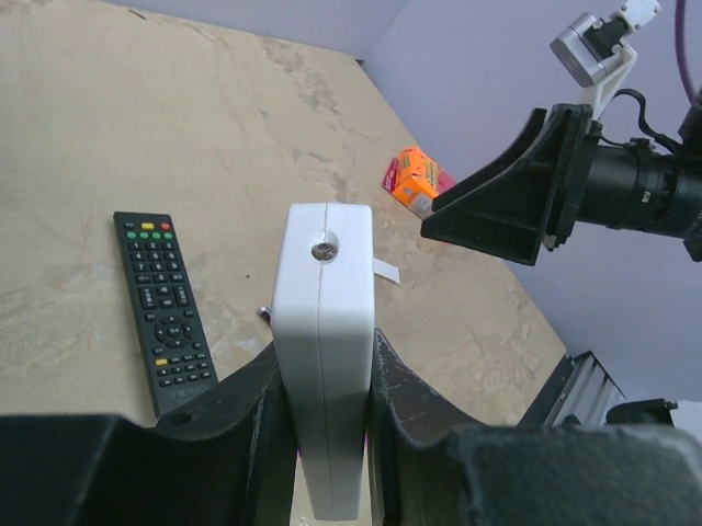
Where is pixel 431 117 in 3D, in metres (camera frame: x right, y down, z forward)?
(0.145, -0.294, 0.842)

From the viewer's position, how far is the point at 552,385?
0.65 m

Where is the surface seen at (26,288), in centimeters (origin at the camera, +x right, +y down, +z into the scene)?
(-23.5, 1.6, 29.9)

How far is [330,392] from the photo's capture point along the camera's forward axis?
0.307 feet

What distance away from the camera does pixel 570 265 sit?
0.74 metres

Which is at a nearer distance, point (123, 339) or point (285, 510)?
point (285, 510)

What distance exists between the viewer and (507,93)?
0.74m

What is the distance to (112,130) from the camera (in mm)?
415

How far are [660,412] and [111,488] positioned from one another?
55.3cm

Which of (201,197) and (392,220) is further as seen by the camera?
(392,220)

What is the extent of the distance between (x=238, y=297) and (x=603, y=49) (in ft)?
1.12

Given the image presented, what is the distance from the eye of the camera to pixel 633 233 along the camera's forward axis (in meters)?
0.67

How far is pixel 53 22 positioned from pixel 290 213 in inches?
20.75

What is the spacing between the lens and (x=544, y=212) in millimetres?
272

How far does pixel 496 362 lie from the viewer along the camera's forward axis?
588 millimetres

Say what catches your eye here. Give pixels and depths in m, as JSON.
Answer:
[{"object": "white remote control", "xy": [327, 318], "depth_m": 0.077}]

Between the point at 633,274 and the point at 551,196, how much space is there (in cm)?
53.7
